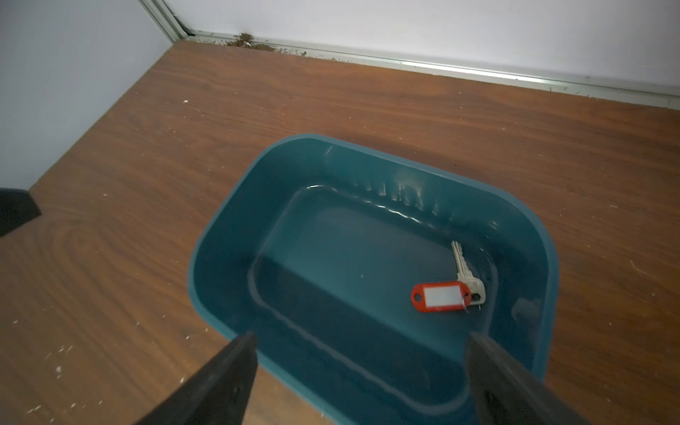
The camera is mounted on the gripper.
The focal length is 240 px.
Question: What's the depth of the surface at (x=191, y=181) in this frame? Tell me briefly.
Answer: Approximately 13.2 inches.

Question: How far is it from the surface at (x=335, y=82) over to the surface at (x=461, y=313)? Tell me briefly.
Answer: About 13.6 inches.

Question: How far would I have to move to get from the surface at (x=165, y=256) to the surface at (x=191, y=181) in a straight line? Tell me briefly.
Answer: ~4.1 inches

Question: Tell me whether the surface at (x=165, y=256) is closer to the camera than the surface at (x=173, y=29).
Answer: yes

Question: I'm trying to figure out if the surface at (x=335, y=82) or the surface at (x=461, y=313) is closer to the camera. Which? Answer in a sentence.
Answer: It's the surface at (x=461, y=313).

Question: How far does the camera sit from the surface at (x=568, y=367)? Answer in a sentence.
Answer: It's 6.9 inches away.

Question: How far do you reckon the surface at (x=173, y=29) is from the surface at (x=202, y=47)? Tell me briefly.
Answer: Around 3.2 inches, point to point.

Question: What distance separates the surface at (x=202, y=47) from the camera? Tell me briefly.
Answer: 20.1 inches or so.

